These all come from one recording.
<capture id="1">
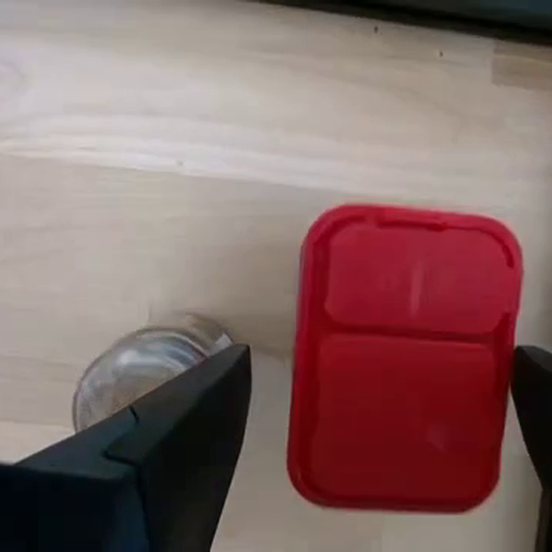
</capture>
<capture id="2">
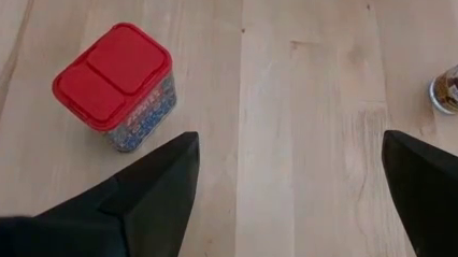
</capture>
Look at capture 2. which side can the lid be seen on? left
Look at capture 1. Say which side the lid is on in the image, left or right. right
